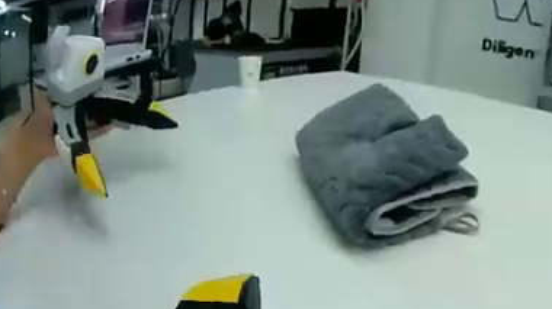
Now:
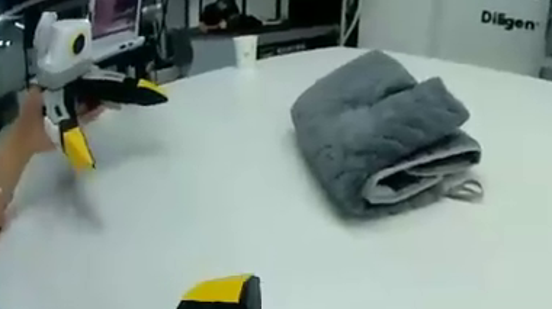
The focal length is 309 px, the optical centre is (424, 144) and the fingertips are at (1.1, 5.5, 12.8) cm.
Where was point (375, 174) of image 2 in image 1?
[378, 208]
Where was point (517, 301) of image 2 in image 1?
out of view
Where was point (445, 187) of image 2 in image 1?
[442, 221]
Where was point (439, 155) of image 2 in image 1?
[438, 190]
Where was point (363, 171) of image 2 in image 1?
[367, 205]
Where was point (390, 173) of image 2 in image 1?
[391, 207]
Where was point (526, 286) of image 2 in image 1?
out of view
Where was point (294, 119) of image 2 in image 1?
[298, 145]
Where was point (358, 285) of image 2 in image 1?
out of view
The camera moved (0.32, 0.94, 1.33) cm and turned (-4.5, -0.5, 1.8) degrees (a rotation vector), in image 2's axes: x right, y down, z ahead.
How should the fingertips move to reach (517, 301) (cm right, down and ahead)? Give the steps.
Same point in image 1: out of view, so can't triangulate
Depth ≈ 16.5 cm
Right of the camera ≈ 5.7 cm
Down from the camera ≈ 9.6 cm
From the fingertips = (right, down, depth) - fingertips = (5.7, 9.6, 16.5) - (1.1, 5.5, 12.8) = (4.6, 4.1, 3.7) cm
Is that point where the fingertips would close? no
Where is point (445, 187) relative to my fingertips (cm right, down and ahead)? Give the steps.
Same point in image 1: (442, 221)
Lens distortion: small
Without the rotation = (442, 221) rotated by (4.5, 0.5, -1.8) degrees = (446, 195)
Shift in y = 195 - 187 = 8 px, too small to triangulate
Depth ≈ 26.7 cm
Right of the camera = (x - centre x) * depth / focal length = (445 - 424) * 26.7 / 309 = 1.8 cm
Down from the camera = (y - centre y) * depth / focal length = (187 - 144) * 26.7 / 309 = 3.7 cm
From the fingertips = (right, down, depth) - fingertips = (1.8, 3.7, 26.7) - (1.1, 5.5, 12.8) = (0.7, -1.8, 13.9) cm
Is that point where the fingertips would close? no
